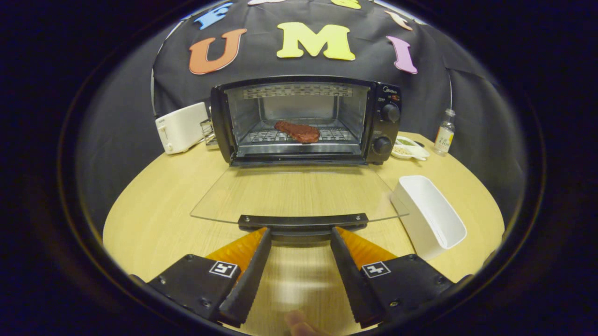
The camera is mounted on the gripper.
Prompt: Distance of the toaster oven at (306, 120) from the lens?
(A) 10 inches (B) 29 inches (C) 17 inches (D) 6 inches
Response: (C) 17 inches

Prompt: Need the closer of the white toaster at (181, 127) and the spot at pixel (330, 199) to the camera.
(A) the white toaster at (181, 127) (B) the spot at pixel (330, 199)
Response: (B) the spot at pixel (330, 199)

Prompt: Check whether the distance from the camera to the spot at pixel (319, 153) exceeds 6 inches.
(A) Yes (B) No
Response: (A) Yes

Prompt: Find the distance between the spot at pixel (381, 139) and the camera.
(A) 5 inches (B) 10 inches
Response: (B) 10 inches

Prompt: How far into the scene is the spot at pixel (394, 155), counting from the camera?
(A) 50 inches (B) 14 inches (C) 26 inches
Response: (B) 14 inches

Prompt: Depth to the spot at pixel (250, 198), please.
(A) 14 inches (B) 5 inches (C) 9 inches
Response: (C) 9 inches

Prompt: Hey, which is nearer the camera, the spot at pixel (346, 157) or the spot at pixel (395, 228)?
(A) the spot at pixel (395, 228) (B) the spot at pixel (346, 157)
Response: (A) the spot at pixel (395, 228)

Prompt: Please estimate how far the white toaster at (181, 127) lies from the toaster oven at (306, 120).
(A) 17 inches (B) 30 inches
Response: (A) 17 inches

